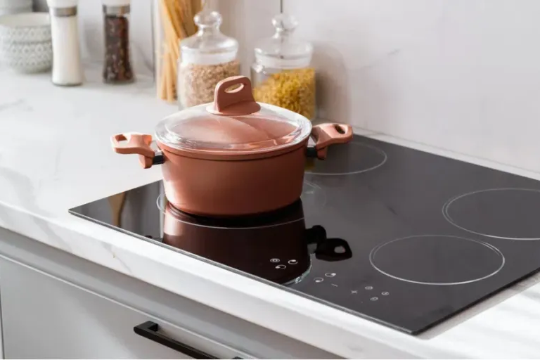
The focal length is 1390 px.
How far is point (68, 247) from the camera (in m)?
1.807
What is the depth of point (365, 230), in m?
1.830
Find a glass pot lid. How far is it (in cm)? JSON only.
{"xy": [232, 124], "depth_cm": 185.5}
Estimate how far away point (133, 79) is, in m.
2.571
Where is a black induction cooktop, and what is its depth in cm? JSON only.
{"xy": [386, 231], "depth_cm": 182.3}
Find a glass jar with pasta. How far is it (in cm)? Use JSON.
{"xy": [285, 69], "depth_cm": 222.0}
